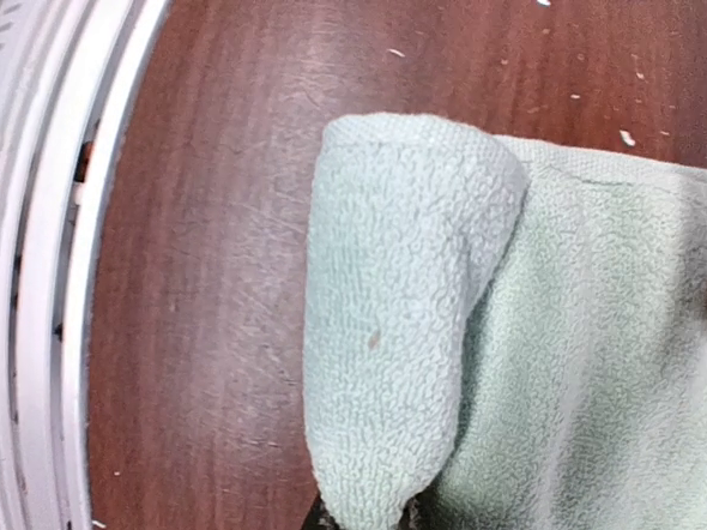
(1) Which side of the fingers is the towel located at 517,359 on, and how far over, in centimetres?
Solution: About 3.7 cm to the right.
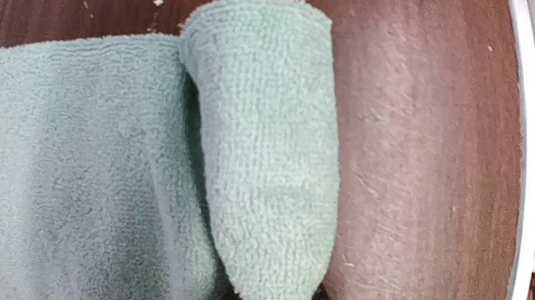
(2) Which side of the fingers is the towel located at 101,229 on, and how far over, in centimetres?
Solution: About 6.2 cm to the left.
